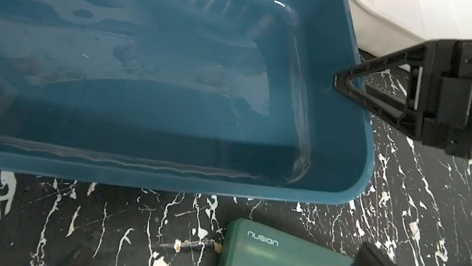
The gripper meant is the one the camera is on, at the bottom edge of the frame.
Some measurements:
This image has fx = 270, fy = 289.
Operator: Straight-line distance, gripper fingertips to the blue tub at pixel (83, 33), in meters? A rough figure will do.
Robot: 0.21
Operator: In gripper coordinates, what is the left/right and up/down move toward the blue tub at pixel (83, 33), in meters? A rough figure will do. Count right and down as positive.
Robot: [-0.12, -0.03]
